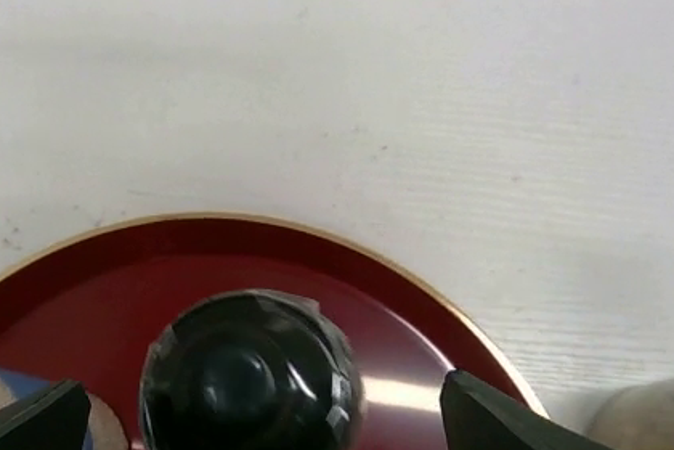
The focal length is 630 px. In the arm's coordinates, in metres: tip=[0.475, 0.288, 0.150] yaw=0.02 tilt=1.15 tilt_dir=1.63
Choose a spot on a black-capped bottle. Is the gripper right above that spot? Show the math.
Black-capped bottle: pixel (249, 396)
Where the gripper would land: (262, 391)
Error right in the image ≈ -0.002 m
Error up in the image ≈ -0.002 m
Image right, in the arm's axes = (cos(yaw), sin(yaw)) = (cos(0.02), sin(0.02)) = (1.000, 0.020)
Image up, in the arm's axes = (-sin(yaw), cos(yaw)) = (-0.020, 1.000)
Move = error right × image right + error up × image up = -0.002 × (1.000, 0.020) + (-0.002) × (-0.020, 1.000) = (-0.002, -0.002) m
Goal = tip + move = (0.475, 0.288) + (-0.002, -0.002) = (0.473, 0.286) m
Distance to move = √((-0.002)² + (-0.002)²) = 0.003 m
Lined up (within 0.02 m)? 0.003 < 0.02, so yes
